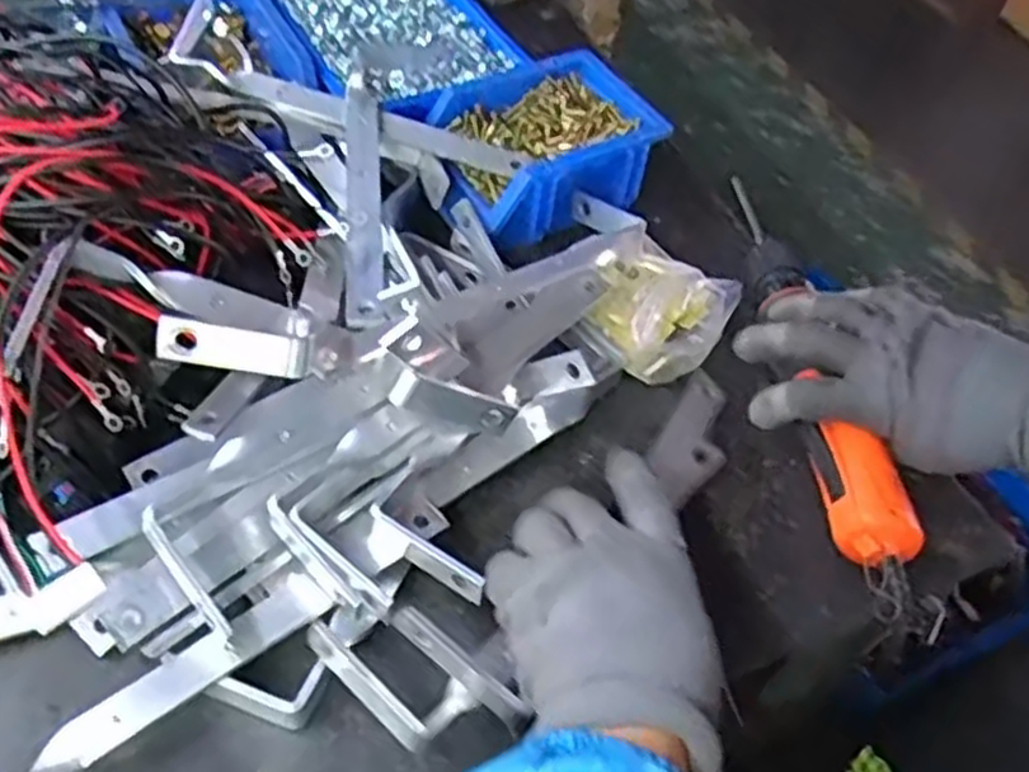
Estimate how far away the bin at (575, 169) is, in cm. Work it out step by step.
Edge pixels: (443, 202), (672, 127)
Physical span: about 16.6 cm
Span in pixels = sqrt((672 - 443)^2 + (202 - 127)^2) = 241 px
Focal length: about 920 px
Distance = focal length * physical span / span in pixels = 920 * 16.6 / 241 = 63.4 cm
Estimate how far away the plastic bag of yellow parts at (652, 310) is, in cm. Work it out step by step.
Edge pixels: (596, 260), (726, 325)
Physical span: about 9.1 cm
Span in pixels = sqrt((726 - 596)^2 + (325 - 260)^2) = 145 px
Distance = focal length * physical span / span in pixels = 920 * 9.1 / 145 = 57.7 cm
